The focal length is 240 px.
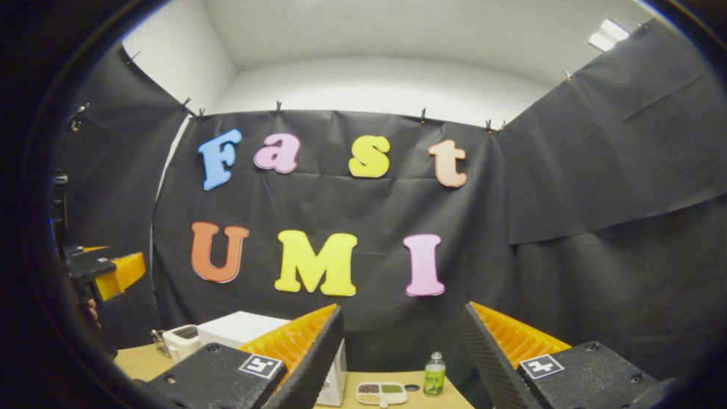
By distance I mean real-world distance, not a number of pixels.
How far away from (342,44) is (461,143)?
1.659 meters

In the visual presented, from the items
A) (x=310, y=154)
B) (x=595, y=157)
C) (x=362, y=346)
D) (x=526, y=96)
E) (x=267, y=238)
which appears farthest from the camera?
(x=526, y=96)

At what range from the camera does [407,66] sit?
1756mm

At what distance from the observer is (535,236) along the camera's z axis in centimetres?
74.4

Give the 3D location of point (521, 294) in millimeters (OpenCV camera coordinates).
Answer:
(632, 422, 736)

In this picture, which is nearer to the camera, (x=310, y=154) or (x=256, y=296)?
(x=256, y=296)

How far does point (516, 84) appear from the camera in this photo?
167.7cm

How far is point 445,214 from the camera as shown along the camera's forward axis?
996mm

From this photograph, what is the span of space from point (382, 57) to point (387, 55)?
0.070 metres

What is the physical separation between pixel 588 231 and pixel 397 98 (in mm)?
1565

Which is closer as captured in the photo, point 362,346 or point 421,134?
point 362,346

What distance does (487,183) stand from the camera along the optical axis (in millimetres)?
1026

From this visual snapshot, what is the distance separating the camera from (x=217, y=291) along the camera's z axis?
34.35 inches

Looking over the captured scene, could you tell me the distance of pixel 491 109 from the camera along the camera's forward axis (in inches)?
61.24

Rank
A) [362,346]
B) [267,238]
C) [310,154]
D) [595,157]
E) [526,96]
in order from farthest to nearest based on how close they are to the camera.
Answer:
[526,96] > [310,154] > [267,238] > [362,346] > [595,157]

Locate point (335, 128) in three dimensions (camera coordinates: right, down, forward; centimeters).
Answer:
(-15.5, -44.5, 115.5)

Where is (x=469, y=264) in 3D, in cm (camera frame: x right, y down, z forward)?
(45.9, 29.8, 91.7)

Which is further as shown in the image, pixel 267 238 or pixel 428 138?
pixel 428 138

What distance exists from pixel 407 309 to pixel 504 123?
1246mm

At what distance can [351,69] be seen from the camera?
5.793 feet

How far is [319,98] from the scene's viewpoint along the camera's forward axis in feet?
5.363

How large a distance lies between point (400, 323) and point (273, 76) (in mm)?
2385

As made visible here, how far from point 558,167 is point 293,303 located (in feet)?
4.183
